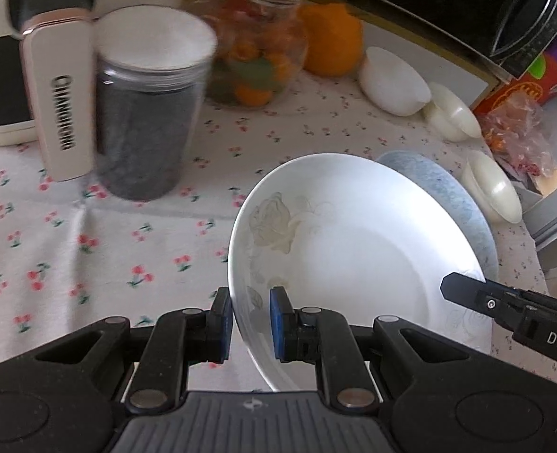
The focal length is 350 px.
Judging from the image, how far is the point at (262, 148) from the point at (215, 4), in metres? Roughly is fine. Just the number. 0.14
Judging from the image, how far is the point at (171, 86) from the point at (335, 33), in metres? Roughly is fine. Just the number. 0.28
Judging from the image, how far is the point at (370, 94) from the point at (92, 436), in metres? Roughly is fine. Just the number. 0.46
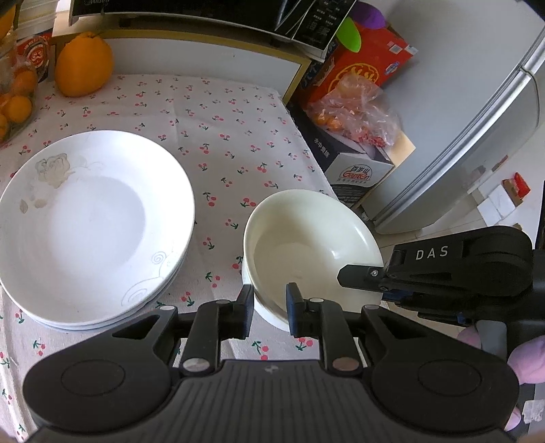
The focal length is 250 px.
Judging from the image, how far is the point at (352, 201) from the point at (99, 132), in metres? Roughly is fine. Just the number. 0.77
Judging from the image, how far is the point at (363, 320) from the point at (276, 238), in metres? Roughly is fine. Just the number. 0.11
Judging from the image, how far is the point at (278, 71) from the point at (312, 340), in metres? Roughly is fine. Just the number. 0.49
